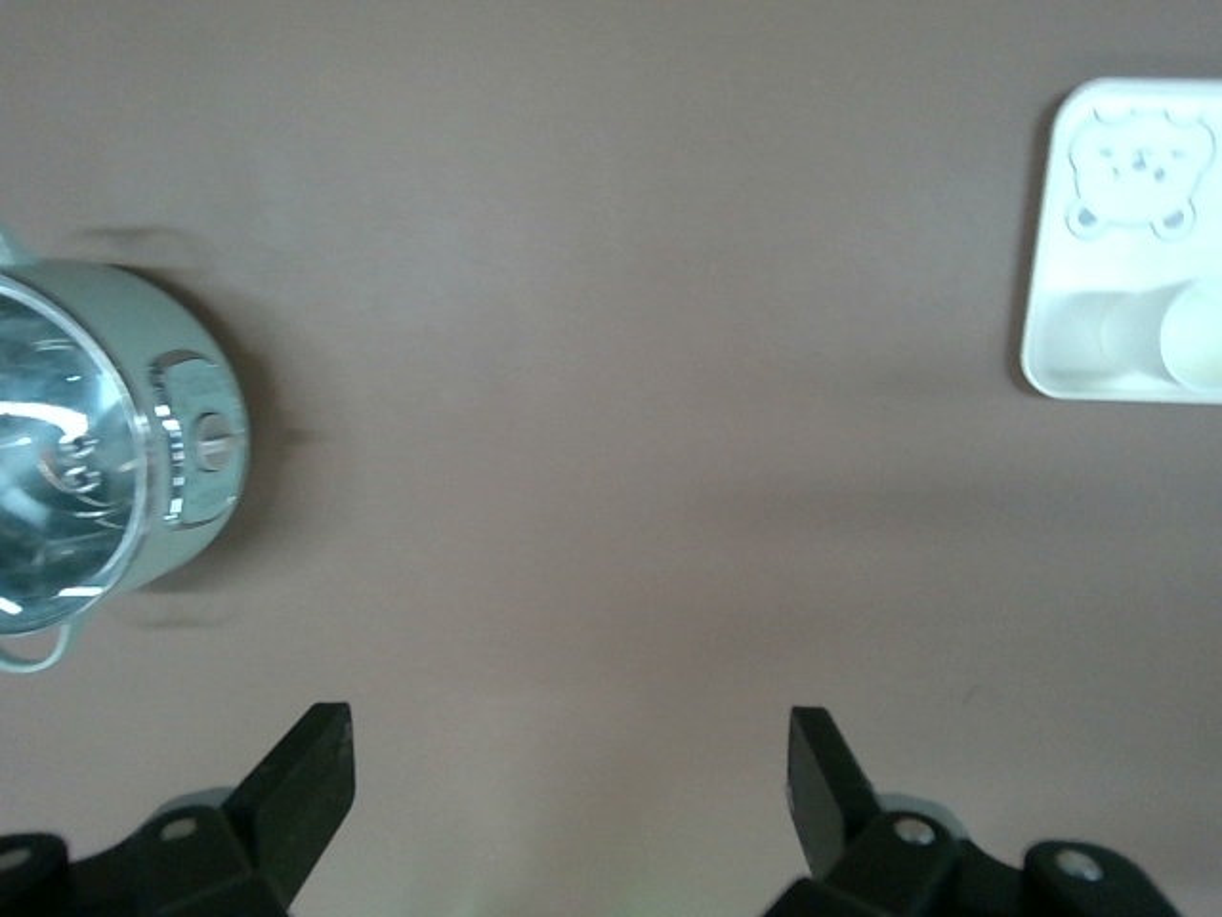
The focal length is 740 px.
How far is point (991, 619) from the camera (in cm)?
60.6
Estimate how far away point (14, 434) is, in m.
0.524
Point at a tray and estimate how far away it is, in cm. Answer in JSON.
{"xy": [1054, 287], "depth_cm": 54.6}
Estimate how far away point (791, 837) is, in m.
0.653
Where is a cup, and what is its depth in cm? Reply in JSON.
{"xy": [1194, 335], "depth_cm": 49.3}
